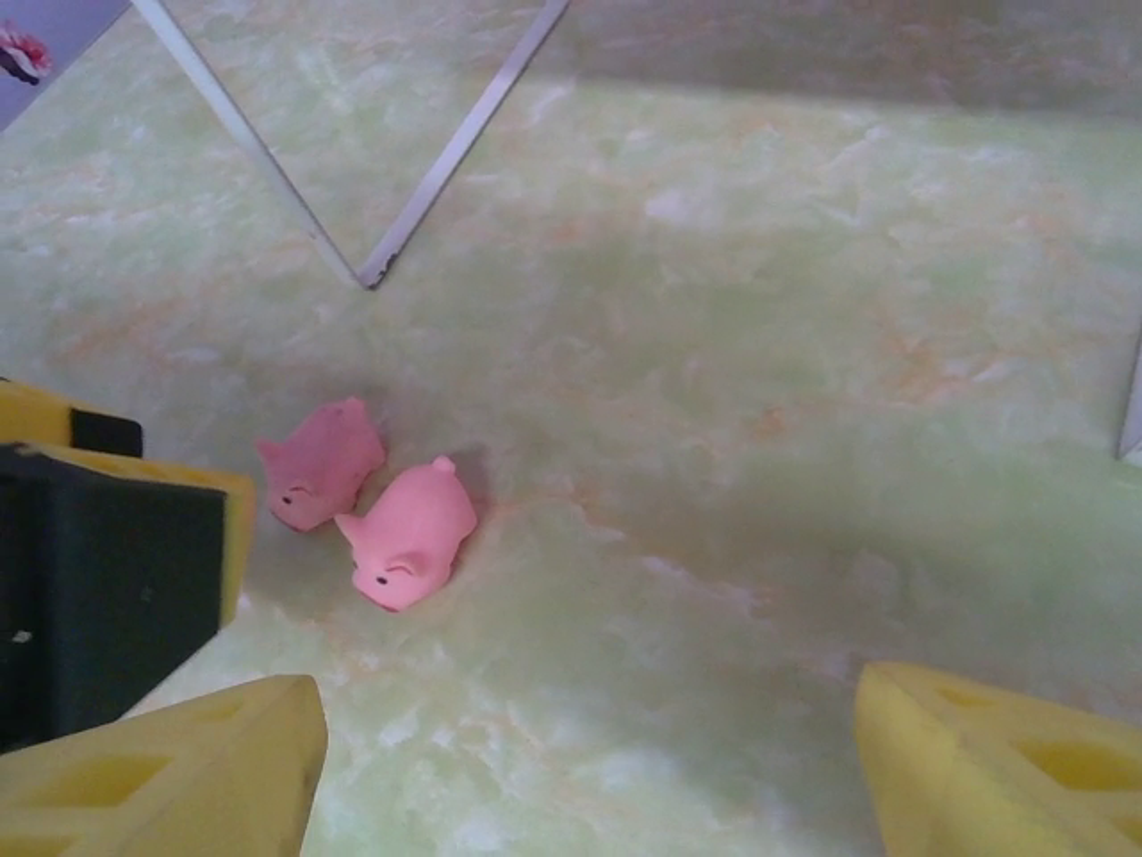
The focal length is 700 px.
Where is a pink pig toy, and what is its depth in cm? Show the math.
Position in the image: (405, 543)
Endpoints: (354, 575), (468, 498)
Size in the image = sqrt((468 - 354)^2 + (575 - 498)^2) = 138 px
Physical size ≈ 4.1 cm
Distance = focal length * physical size / size in the image = 700 * 4.1 / 138 = 20.8 cm
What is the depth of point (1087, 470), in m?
0.193
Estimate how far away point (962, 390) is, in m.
0.213
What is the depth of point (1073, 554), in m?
0.184
